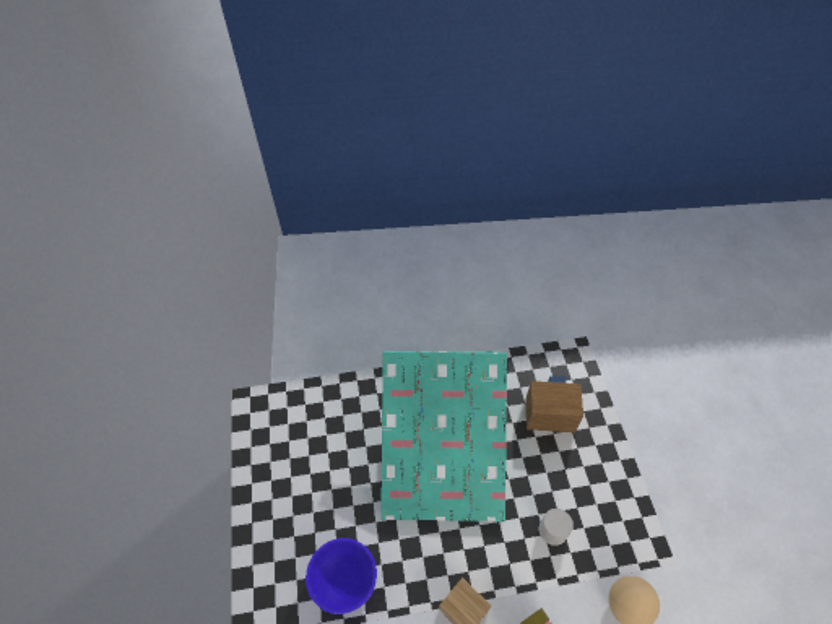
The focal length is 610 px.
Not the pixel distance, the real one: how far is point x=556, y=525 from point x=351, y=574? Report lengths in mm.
~260 mm
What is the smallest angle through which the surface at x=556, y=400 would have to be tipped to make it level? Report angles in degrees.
~0 degrees
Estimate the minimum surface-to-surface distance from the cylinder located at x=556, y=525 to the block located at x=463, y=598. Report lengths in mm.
~111 mm
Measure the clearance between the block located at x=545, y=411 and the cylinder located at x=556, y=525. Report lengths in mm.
~120 mm
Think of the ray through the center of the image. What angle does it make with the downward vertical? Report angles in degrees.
~35 degrees
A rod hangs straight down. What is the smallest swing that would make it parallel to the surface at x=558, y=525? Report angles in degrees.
~89 degrees
